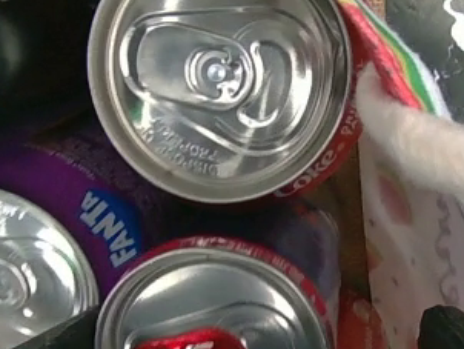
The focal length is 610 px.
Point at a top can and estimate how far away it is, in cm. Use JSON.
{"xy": [220, 54], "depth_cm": 12.3}
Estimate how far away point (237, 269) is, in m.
0.120
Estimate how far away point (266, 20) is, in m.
0.121
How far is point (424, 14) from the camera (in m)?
0.221
